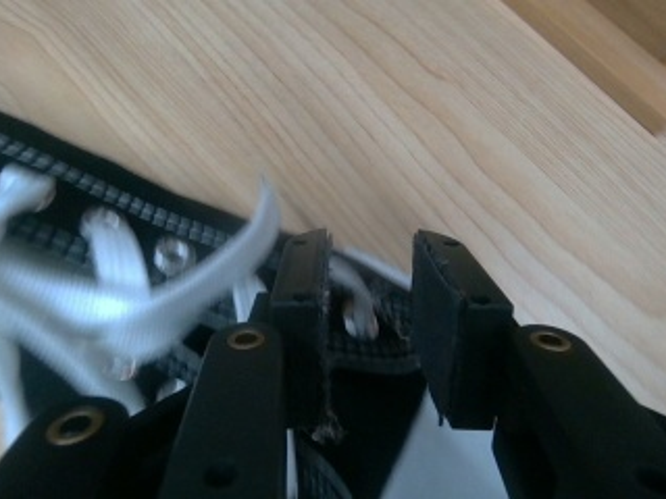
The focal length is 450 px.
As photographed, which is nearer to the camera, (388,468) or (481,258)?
(388,468)

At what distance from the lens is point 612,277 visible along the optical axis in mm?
178

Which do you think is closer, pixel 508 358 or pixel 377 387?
pixel 508 358

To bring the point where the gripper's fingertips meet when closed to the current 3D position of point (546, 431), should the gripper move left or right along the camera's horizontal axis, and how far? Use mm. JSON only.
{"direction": "right", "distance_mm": 20}

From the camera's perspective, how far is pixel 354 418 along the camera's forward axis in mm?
148

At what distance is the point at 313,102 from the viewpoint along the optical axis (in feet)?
0.613

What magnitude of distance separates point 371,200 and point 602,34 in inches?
5.05

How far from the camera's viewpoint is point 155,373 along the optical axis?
0.147m

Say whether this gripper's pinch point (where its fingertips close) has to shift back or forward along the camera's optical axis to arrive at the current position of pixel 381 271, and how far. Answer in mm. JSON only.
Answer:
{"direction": "forward", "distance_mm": 57}

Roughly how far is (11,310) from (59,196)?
1.72 inches

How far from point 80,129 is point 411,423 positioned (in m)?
0.165

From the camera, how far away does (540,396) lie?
0.060 meters

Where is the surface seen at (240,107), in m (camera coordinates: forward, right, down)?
(0.183, -0.038, -0.058)

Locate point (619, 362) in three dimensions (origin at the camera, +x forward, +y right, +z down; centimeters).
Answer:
(16.9, 10.7, 4.2)

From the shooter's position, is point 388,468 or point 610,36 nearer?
point 388,468

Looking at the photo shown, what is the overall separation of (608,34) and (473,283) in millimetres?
181

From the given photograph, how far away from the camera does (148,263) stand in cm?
16.0

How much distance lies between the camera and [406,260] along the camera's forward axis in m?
0.173

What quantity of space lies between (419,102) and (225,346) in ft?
0.505

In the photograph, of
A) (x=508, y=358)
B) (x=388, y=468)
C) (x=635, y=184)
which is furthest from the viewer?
(x=635, y=184)

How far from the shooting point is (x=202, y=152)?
177 millimetres

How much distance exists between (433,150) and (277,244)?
0.075m

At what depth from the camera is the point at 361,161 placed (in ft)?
0.597

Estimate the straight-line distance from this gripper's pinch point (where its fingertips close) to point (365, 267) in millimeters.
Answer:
57

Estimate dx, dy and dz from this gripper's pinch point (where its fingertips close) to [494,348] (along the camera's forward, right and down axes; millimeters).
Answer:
(-37, 20, 10)

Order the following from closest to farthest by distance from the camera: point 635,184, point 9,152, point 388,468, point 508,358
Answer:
point 508,358 < point 388,468 < point 9,152 < point 635,184

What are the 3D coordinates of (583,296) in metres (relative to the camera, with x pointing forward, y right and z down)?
(0.175, 0.097, 0.018)
